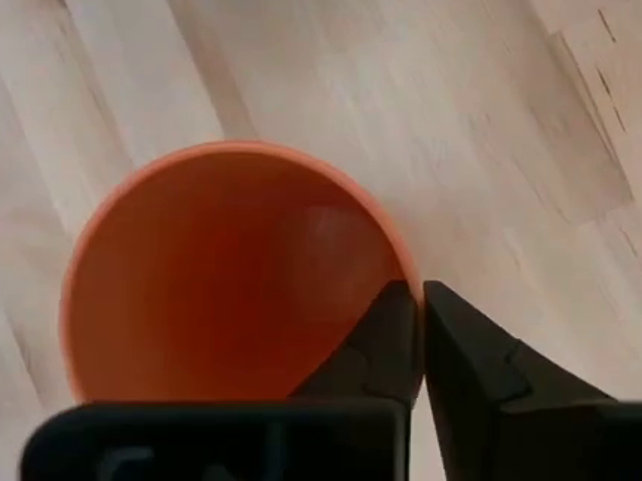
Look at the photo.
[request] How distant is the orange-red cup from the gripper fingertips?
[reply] 7.5 cm
